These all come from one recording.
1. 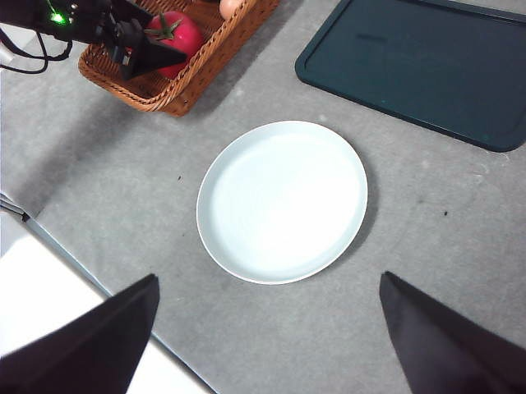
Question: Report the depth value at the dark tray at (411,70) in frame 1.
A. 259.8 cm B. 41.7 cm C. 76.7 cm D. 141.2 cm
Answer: B

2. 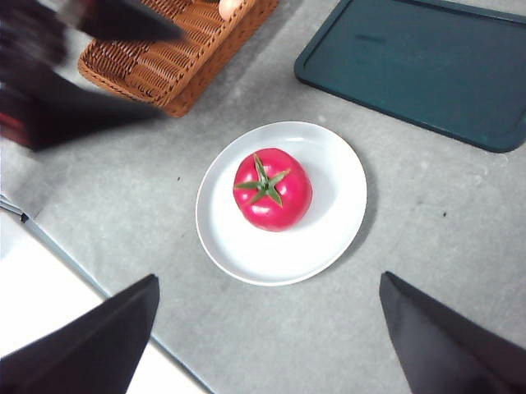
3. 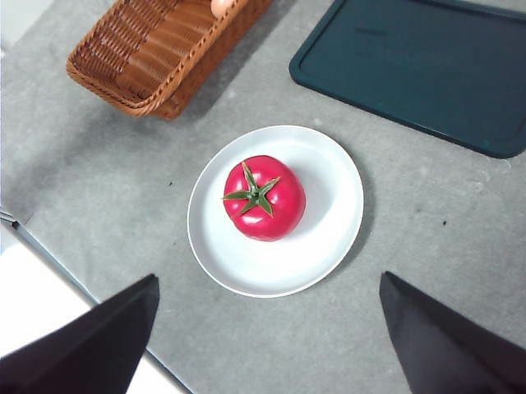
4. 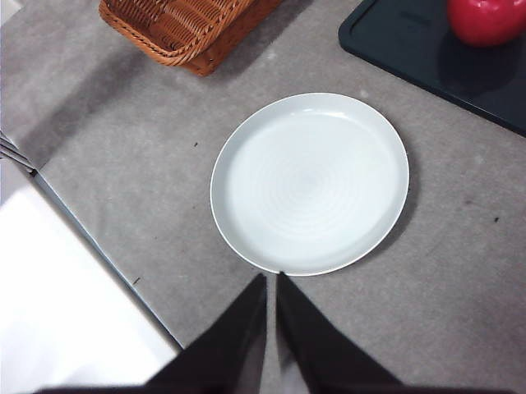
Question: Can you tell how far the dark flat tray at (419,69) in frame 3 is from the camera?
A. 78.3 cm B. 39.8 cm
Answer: B

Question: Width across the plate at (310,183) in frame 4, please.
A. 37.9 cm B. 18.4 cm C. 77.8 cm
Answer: B

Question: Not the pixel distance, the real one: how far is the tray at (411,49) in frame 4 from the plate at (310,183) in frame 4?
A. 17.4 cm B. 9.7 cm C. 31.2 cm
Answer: A

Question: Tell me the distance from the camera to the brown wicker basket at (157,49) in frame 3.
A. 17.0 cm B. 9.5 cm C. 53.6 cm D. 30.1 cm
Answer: C

